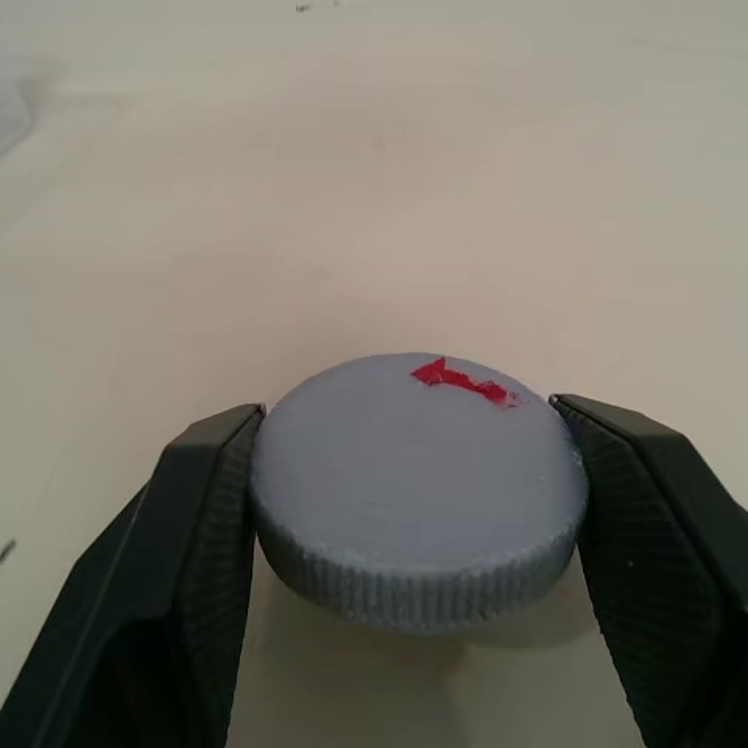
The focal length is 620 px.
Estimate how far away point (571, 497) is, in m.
0.08
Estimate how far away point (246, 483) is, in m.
0.08
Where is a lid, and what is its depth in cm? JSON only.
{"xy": [419, 488], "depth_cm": 8.0}
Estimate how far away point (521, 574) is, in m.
0.07
